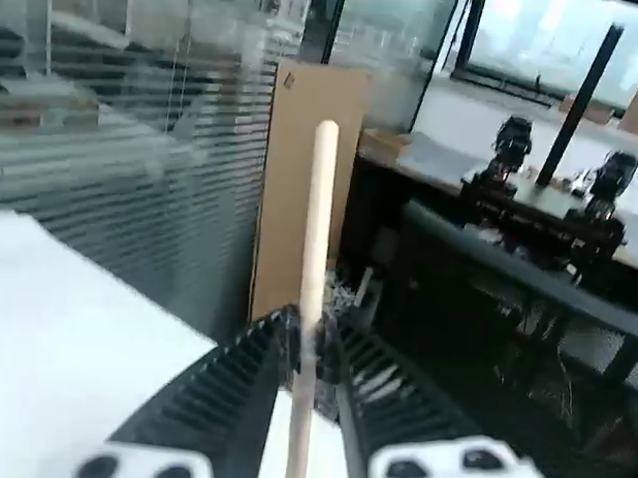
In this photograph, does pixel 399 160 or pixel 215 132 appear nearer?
pixel 215 132

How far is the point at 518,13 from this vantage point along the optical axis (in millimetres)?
2061

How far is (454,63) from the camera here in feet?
7.09

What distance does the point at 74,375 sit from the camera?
43.9cm

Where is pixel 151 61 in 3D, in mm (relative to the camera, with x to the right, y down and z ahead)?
(-289, -306, 814)

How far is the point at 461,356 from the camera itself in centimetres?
58.2

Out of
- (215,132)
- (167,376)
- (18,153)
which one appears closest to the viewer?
(167,376)

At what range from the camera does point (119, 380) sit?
1.467ft

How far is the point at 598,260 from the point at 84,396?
3.695 feet

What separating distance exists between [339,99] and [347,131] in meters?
0.12

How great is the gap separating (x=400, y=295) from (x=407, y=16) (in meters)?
1.32

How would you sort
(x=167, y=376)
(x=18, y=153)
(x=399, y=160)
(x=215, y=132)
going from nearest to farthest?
(x=167, y=376), (x=18, y=153), (x=215, y=132), (x=399, y=160)

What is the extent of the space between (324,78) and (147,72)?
47.7 centimetres

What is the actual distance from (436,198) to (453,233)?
1.20 metres

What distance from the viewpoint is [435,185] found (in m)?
1.55

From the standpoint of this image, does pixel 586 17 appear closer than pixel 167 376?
No

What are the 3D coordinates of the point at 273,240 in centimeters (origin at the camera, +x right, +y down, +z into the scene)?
(-11.7, 0.3, 118.2)

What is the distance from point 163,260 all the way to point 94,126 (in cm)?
34.0

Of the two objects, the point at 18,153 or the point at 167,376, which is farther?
the point at 18,153

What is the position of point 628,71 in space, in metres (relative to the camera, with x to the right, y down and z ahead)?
(1.316, -0.712, 1.961)

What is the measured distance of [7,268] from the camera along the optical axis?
543mm

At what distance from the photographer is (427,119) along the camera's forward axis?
213.4 cm

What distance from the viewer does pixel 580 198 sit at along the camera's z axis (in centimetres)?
134.0
